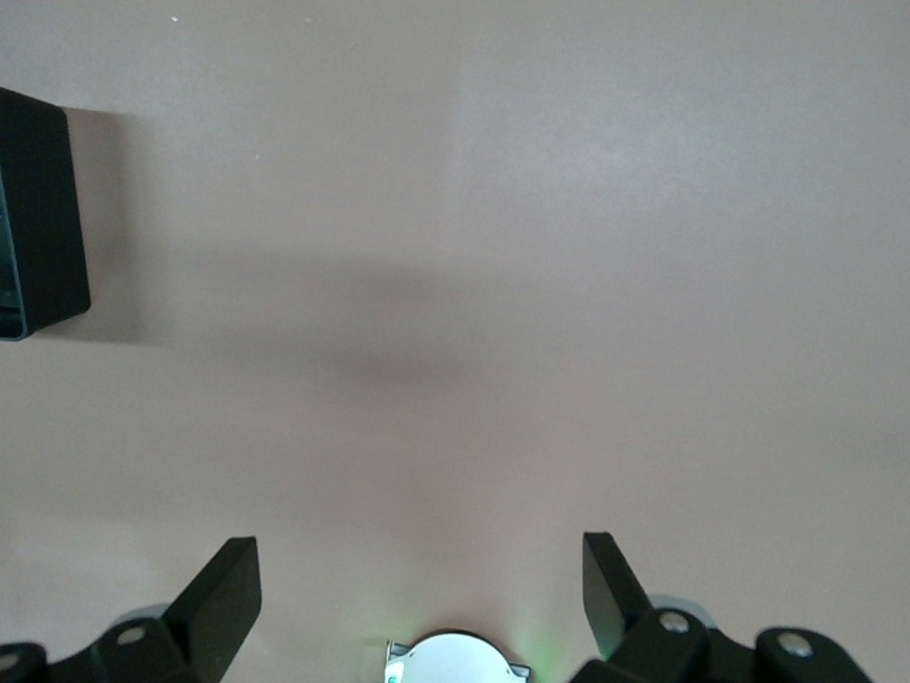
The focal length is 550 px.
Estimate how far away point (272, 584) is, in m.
0.72
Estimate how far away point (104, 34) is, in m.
0.56
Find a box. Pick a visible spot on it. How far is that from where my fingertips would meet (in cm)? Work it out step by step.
Where the fingertips would meet: pixel (422, 544), depth: about 16.4 cm
Box: pixel (36, 215), depth: about 54.2 cm
Ahead = object depth - fingertip depth = 54.2 - 16.4 = 37.8 cm
Right of the fingertips: about -41.0 cm
Down from the fingertips: about -18.7 cm
Distance = sqrt(ahead^2 + right^2 + down^2) = sqrt(37.8^2 + (-41.0)^2 + (-18.7)^2) = 58.8 cm
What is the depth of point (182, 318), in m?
0.63
